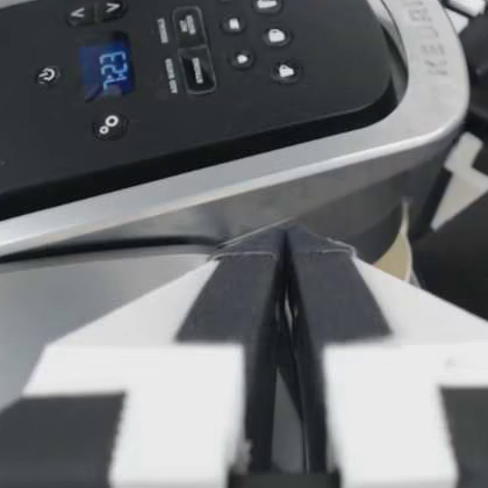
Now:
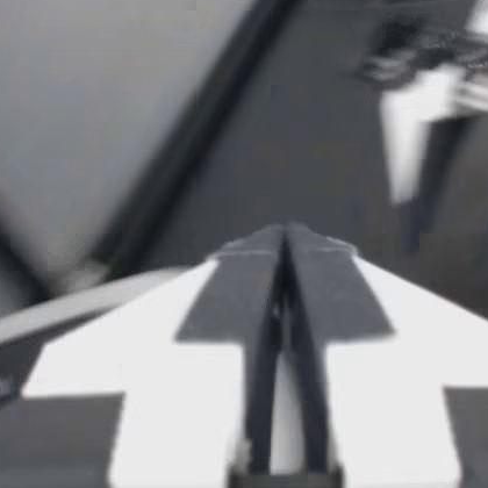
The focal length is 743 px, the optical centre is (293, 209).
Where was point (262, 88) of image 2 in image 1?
out of view
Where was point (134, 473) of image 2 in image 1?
on the gripper
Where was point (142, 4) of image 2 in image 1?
out of view
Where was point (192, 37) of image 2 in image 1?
out of view
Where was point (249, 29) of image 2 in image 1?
out of view
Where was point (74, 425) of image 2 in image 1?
on the gripper
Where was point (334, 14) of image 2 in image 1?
out of view
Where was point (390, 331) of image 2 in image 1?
on the gripper
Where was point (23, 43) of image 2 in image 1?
out of view
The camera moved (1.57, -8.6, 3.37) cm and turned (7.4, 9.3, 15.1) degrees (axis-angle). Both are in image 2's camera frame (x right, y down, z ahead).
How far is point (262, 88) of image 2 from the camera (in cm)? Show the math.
Same point in image 1: out of view, so can't triangulate
Depth by eye ≈ 66.9 cm
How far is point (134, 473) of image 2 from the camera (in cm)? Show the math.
Same point in image 1: it moves with the camera, so can't triangulate
Depth by eye ≈ 5.3 cm
